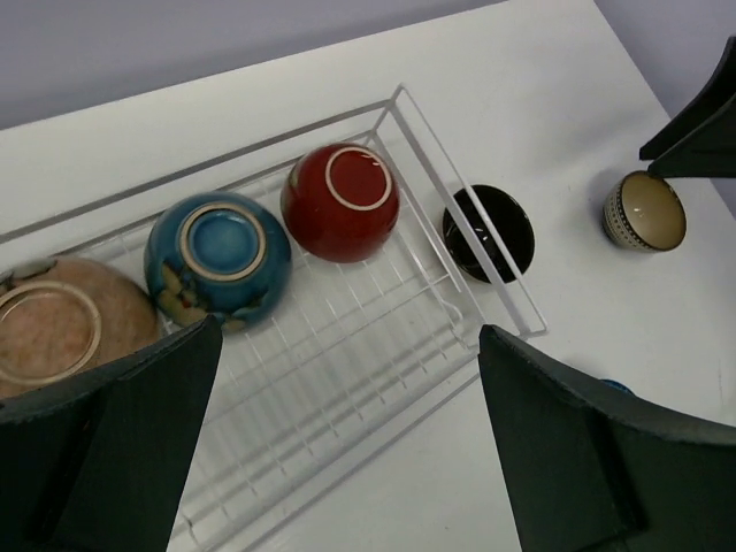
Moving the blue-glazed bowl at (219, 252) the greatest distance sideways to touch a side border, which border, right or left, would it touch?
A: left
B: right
B
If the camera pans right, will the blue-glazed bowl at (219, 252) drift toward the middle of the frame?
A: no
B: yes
A
